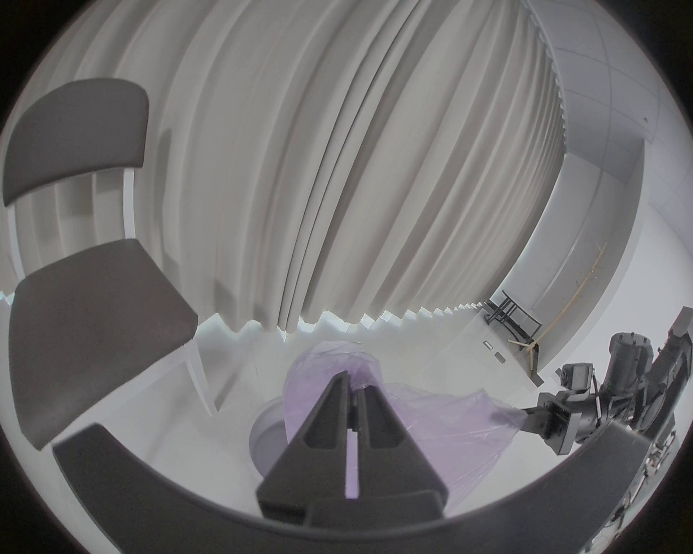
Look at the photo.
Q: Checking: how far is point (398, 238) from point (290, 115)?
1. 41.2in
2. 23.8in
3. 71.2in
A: 2
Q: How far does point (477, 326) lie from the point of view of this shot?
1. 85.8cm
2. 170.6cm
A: 2
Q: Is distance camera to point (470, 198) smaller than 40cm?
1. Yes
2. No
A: 2
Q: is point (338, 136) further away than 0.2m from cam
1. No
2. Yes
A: 2
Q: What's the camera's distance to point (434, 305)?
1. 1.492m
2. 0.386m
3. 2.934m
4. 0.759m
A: 1
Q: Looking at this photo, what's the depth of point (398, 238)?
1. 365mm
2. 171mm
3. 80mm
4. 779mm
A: 4
